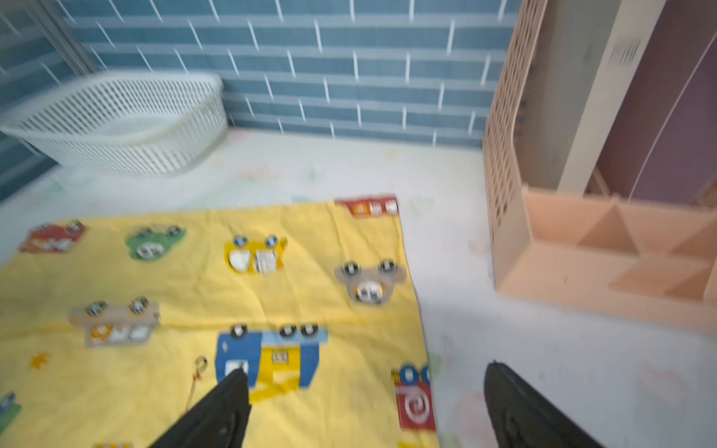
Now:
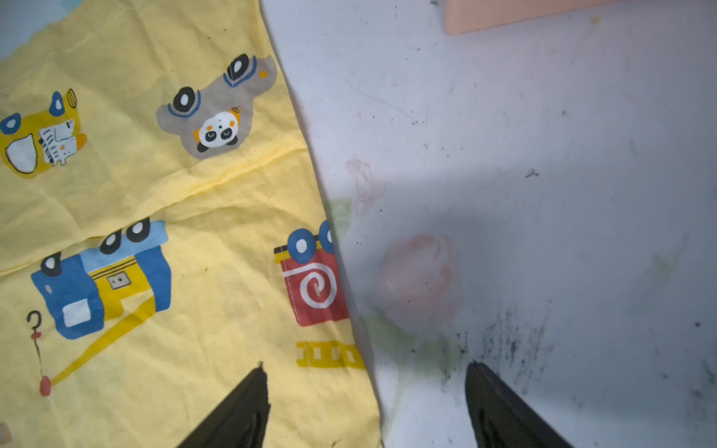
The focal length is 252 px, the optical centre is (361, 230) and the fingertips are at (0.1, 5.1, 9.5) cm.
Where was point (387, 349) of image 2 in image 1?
out of view
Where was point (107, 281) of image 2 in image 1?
[271, 355]
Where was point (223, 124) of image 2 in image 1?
[373, 290]
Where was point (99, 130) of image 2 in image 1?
[294, 264]
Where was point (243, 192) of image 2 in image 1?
[377, 330]
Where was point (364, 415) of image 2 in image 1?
out of view
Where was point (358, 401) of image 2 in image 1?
out of view
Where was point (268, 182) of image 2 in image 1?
[393, 330]
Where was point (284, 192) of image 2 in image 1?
[402, 339]
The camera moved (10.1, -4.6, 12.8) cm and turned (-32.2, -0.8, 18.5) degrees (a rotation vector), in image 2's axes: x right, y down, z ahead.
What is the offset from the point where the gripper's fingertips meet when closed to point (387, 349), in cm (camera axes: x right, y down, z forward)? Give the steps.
In image 1: out of view, so can't triangulate
Depth ≈ 13.1 cm
Right of the camera ≈ 1.4 cm
Down from the camera ≈ 5.7 cm
Offset = (right, down, depth) - fingertips = (1.4, 5.7, 13.1) - (0.1, 5.1, 9.5) = (1.3, 0.6, 3.6) cm
Between the fingers? no
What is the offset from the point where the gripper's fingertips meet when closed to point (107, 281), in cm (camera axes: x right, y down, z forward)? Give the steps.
In image 1: (271, 355)
Lens distortion: small
With the camera's turn undone = (271, 355) rotated by (32.2, 0.8, -18.5) degrees = (303, 225)
Parallax in x = 303 - 107 = 196 px
Pixels from centre = 303 - 361 = -58 px
Depth = (focal length · move right - pixels from centre · move ahead) / parallax = (252 · 10.1 - (-58) · 12.8) / 196 = (2545.2 - (-742.4)) / 196 = 3287.6 / 196 = 16.8 cm
Right of the camera ≈ -17.0 cm
Down from the camera ≈ 3.1 cm
Offset = (right, down, depth) - fingertips = (-17.0, 3.1, 16.8) - (0.1, 5.1, 9.5) = (-17.1, -2.0, 7.3) cm
Between the fingers? no
